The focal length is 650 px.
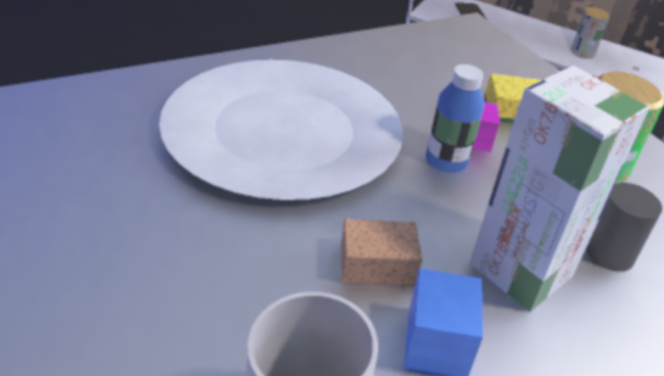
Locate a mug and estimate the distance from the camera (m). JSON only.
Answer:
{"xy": [315, 365], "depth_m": 0.486}

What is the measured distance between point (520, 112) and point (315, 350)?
23.2 centimetres

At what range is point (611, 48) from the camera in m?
1.679

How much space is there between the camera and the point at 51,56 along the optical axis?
238.8 cm

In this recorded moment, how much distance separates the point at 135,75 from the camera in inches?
30.65

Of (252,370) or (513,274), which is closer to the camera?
(252,370)

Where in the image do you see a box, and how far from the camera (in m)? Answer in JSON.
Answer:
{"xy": [554, 182], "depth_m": 0.481}

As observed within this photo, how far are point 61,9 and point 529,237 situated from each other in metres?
2.579

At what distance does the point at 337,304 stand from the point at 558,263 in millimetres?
208

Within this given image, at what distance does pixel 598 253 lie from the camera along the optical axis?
60.1 cm

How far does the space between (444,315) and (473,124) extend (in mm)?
243

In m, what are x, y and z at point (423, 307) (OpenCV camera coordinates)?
(0.069, 0.089, 0.486)

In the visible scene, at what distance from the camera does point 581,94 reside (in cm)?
47.0

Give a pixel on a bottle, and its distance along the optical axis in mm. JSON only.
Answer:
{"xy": [456, 121], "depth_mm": 650}

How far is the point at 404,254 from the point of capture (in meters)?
0.551

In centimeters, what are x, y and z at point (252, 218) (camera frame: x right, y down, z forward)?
(-7.2, 2.8, 61.5)

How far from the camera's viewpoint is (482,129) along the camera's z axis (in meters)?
0.712

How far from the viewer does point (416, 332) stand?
0.477 m
